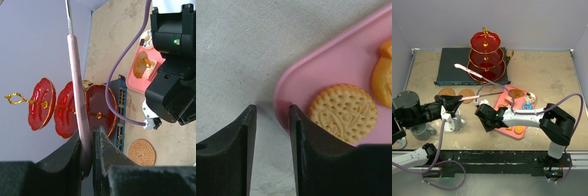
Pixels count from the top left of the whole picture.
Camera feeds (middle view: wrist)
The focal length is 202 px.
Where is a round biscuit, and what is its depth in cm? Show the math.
Position in the image: (343, 112)
Endpoints: (318, 94), (373, 128)
Size in the image = sqrt((373 - 318)^2 + (128 - 94)^2) = 65 px
True size: about 4.7 cm
Distance from the camera = focal length * true size / size in the image = 202 * 4.7 / 65 = 14.6 cm
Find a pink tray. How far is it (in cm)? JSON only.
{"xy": [348, 47], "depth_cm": 13.1}
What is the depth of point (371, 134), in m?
0.16
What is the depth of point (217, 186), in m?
0.06
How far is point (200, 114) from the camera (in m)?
0.16
